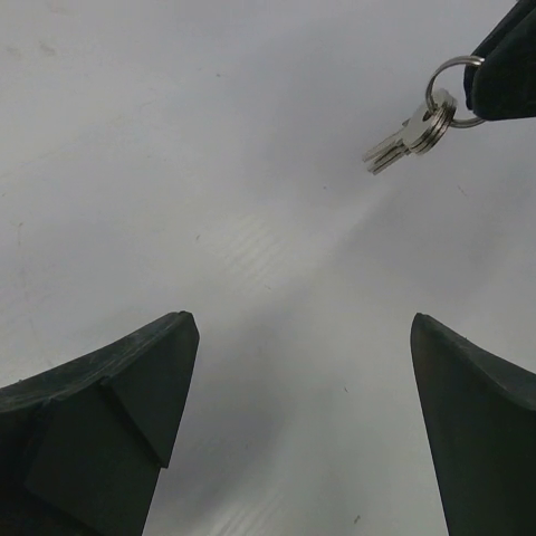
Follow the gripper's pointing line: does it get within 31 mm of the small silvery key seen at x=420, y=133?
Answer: no
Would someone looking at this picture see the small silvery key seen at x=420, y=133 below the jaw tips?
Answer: no
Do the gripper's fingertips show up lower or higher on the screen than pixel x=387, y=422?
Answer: higher
